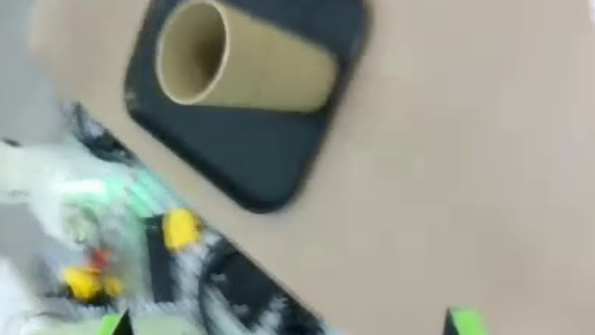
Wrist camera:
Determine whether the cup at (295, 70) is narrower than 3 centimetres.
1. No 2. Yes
1
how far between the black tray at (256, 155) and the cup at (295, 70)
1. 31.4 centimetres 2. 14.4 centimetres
2
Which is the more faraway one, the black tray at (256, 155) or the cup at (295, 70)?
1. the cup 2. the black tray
2
